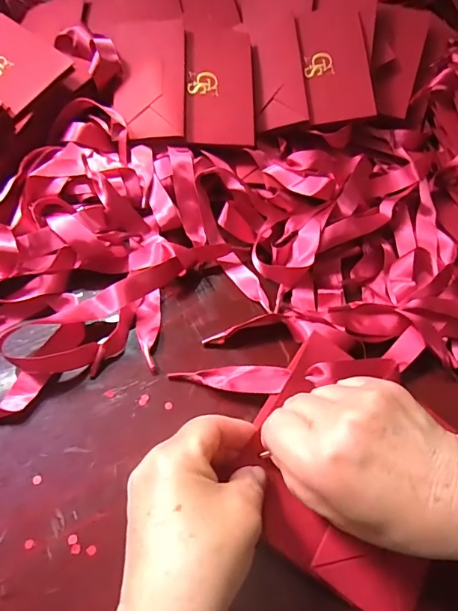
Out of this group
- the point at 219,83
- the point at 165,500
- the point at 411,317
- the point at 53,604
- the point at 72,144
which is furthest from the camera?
the point at 219,83

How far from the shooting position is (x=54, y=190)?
39.0 centimetres

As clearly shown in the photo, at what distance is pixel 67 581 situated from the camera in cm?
25.1

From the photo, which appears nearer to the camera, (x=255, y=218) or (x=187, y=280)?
(x=187, y=280)

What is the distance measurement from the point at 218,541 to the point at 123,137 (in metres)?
0.360

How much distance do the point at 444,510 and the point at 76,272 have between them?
31.0cm

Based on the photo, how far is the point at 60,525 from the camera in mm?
266

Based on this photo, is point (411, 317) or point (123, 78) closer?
point (411, 317)

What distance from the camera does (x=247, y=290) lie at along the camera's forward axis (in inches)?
15.27

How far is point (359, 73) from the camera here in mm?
470

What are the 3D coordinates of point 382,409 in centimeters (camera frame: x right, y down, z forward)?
(7.7, 5.2, 21.8)

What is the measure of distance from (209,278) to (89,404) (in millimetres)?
150

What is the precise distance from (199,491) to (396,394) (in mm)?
112

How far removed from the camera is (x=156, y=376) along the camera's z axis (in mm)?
330

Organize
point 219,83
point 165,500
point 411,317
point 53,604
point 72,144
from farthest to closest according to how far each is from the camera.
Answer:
1. point 219,83
2. point 72,144
3. point 411,317
4. point 53,604
5. point 165,500

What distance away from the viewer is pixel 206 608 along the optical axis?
0.183 metres

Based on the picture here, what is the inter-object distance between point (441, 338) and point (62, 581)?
0.320m

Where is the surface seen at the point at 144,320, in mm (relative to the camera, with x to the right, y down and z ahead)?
(-69, 12, 355)

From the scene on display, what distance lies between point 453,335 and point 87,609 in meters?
0.328

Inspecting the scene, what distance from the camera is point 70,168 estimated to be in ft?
1.309

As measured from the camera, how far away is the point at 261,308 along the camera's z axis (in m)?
0.376

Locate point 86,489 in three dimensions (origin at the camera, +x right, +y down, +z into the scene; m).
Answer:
(-0.092, 0.118, 0.279)

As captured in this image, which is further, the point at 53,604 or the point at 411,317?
the point at 411,317
